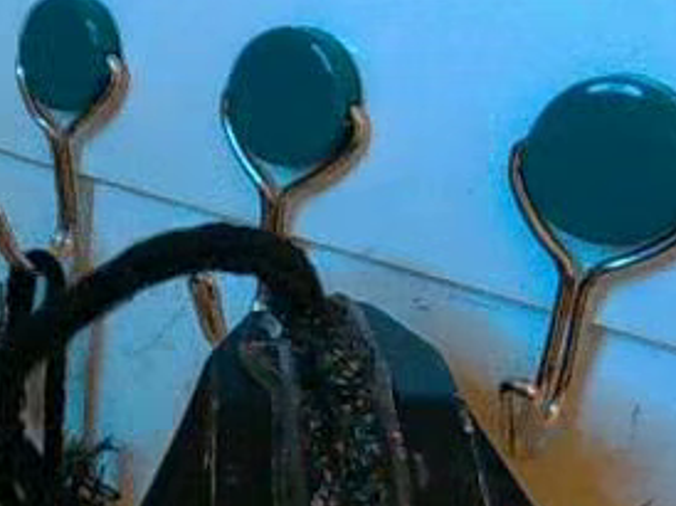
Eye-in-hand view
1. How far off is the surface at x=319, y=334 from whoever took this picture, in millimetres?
98 mm
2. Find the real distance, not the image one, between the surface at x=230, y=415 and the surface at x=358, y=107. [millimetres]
51 mm
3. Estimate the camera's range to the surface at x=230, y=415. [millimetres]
86 mm
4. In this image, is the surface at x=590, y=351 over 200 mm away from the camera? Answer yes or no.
no
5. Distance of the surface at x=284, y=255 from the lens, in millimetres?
117 mm
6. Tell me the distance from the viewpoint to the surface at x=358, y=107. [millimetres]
124 mm
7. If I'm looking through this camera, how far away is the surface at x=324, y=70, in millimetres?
124 mm
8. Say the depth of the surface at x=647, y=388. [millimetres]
116 mm
